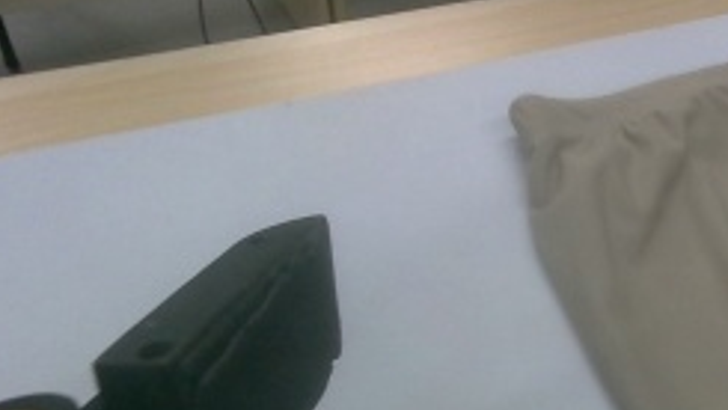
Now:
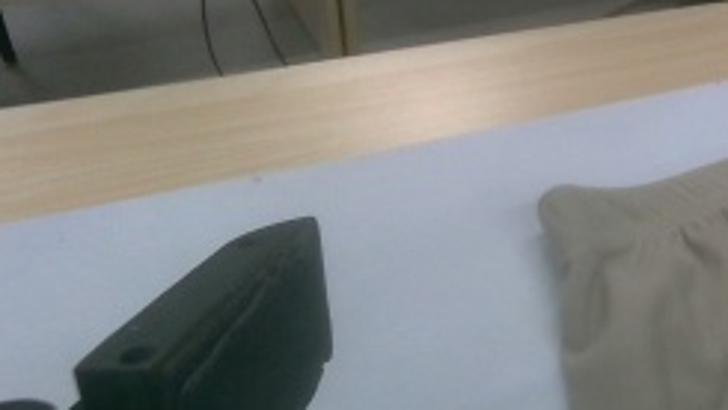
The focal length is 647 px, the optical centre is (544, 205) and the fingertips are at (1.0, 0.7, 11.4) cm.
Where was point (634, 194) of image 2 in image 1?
[586, 103]
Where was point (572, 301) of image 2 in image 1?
[535, 173]
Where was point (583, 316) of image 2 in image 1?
[544, 183]
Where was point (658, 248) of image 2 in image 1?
[603, 137]
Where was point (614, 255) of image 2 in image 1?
[568, 143]
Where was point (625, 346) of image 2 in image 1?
[576, 204]
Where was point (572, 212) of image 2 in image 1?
[536, 113]
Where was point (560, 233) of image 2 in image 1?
[526, 127]
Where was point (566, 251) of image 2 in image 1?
[531, 138]
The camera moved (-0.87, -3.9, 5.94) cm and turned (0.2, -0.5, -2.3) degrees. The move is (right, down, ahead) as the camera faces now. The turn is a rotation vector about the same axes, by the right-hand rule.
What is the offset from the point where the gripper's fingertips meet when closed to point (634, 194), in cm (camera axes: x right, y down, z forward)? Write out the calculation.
In image 1: (586, 103)
Lens distortion: small
Corrected for the turn = (586, 103) rotated by (-0.2, 0.5, 2.3) degrees = (596, 107)
Shift in y = 107 - 194 = -87 px
Pixels from centre = 107 - 205 = -98 px
Depth = (focal length * move down - pixels from centre * move ahead) / shift = (647 * (-3.9) - (-98) * 5.94) / (-87) = (-2523.3 - (-582.12)) / (-87) = -1941.18 / (-87) = 22.3 cm
Right of the camera = (x - centre x) * depth / focal length = (634 - 544) * 22.3 / 647 = 3.1 cm
Down from the camera = (y - centre y) * depth / focal length = (194 - 205) * 22.3 / 647 = -0.4 cm
From the fingertips = (right, down, depth) - fingertips = (3.1, -0.4, 22.3) - (1.0, 0.7, 11.4) = (2.1, -1.1, 10.9) cm
Would closing now pinch that exact spot? no
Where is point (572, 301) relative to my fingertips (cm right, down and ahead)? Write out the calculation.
In image 1: (535, 173)
Lens distortion: small
Corrected for the turn = (535, 173) rotated by (-0.2, 0.5, 2.3) degrees = (542, 175)
Shift in y = 175 - 301 = -126 px
Pixels from centre = 175 - 205 = -30 px
Depth = (focal length * move down - pixels from centre * move ahead) / shift = (647 * (-3.9) - (-30) * 5.94) / (-126) = (-2523.3 - (-178.2)) / (-126) = -2345.1 / (-126) = 18.6 cm
Right of the camera = (x - centre x) * depth / focal length = (572 - 544) * 18.6 / 647 = 0.8 cm
Down from the camera = (y - centre y) * depth / focal length = (301 - 205) * 18.6 / 647 = 2.8 cm
From the fingertips = (right, down, depth) - fingertips = (0.8, 2.8, 18.6) - (1.0, 0.7, 11.4) = (-0.2, 2.1, 7.2) cm
Would closing now pinch that exact spot? no
